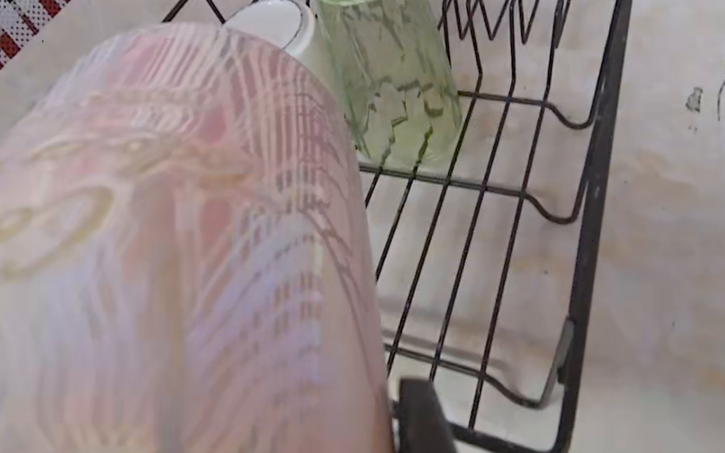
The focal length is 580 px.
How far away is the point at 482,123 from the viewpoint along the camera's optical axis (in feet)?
1.448

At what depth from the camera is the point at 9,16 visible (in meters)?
0.741

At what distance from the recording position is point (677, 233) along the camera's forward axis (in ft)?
1.175

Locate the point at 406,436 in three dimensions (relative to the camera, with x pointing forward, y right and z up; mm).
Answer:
(87, 6, -26)

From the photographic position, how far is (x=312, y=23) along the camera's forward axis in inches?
15.44

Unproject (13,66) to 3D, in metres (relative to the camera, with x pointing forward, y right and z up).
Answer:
(0.678, -0.415, 0.181)

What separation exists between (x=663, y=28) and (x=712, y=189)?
0.147 meters

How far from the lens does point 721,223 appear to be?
13.92 inches

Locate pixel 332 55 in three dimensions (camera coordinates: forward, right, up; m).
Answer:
(0.348, -0.018, 0.100)

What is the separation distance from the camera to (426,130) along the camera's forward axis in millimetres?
385

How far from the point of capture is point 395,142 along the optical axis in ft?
1.273

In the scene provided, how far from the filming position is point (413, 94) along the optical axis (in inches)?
14.17

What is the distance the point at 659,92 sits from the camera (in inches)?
16.17
